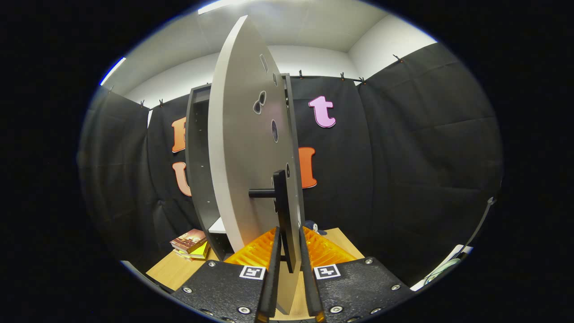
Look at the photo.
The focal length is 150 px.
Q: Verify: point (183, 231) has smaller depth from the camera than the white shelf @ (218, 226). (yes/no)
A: no
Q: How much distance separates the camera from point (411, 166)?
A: 63.2 centimeters
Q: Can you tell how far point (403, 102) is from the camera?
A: 59.4 centimeters
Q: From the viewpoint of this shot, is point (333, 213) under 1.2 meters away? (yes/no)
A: yes
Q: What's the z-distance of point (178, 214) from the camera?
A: 88.6 centimeters
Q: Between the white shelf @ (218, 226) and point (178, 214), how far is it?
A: 75.8 centimeters
